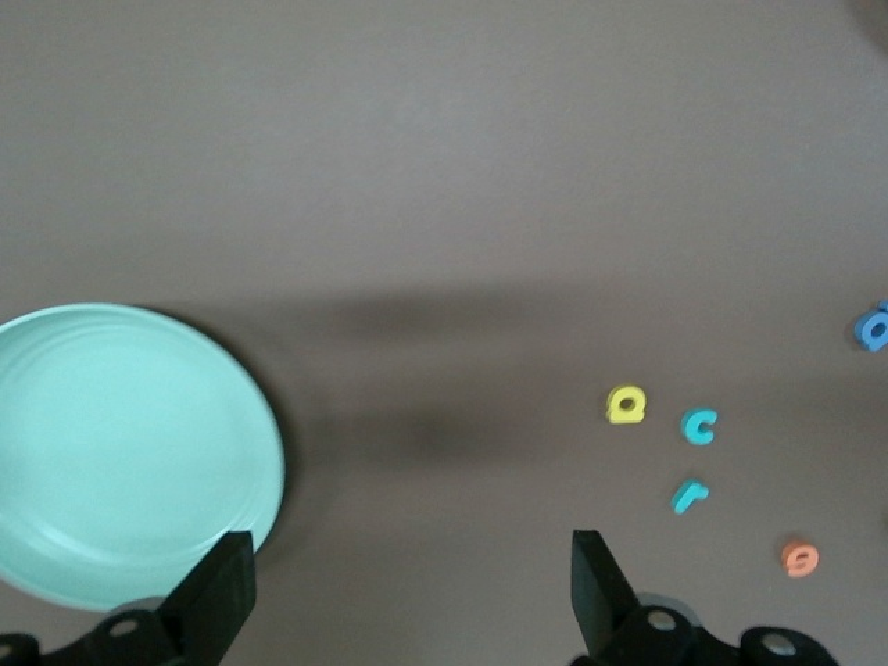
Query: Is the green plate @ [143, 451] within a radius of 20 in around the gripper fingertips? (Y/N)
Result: Y
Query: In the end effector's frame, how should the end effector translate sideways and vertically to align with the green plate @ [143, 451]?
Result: left 7.3 in, down 1.0 in
